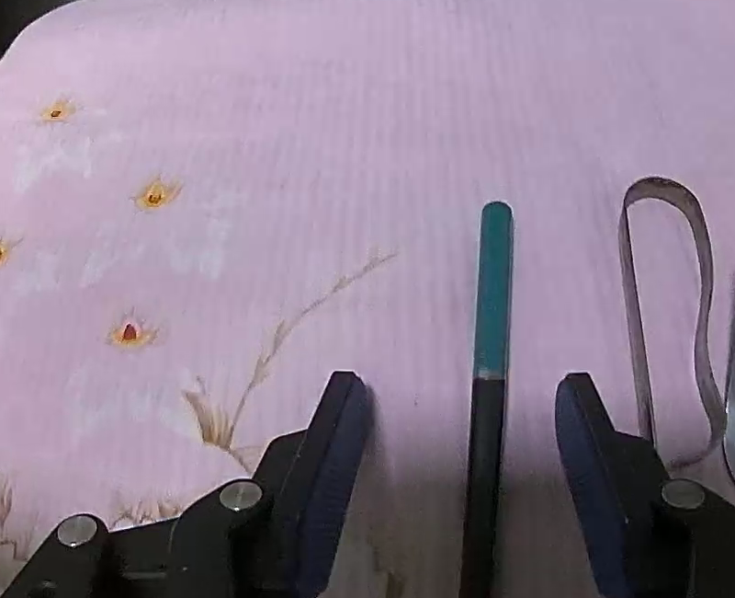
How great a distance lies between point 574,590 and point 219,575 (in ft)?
0.237

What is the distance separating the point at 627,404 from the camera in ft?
0.382

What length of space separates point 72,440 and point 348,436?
0.081m

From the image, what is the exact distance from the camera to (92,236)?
167 mm

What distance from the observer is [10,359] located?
149mm

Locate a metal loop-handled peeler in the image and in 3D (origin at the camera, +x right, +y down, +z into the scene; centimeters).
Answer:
(663,284), at (7.4, -0.3, 12.9)

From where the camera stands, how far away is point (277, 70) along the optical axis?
0.621 feet

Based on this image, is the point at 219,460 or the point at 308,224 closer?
the point at 219,460

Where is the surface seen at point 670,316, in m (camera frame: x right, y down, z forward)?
(0.074, 0.006, 0.125)

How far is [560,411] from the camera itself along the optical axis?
112 millimetres

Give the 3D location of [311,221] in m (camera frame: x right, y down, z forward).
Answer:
(-0.016, -0.021, 0.156)

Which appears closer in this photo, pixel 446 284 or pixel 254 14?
pixel 446 284

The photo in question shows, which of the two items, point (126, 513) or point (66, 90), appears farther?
point (66, 90)

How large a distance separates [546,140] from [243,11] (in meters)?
0.140

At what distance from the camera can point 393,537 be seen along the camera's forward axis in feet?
0.368

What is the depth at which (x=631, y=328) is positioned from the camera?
125 millimetres

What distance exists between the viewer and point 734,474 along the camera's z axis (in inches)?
4.00

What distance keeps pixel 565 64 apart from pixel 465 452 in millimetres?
134

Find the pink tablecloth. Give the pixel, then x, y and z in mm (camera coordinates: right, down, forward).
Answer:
(377, 118), at (2, -56, 171)
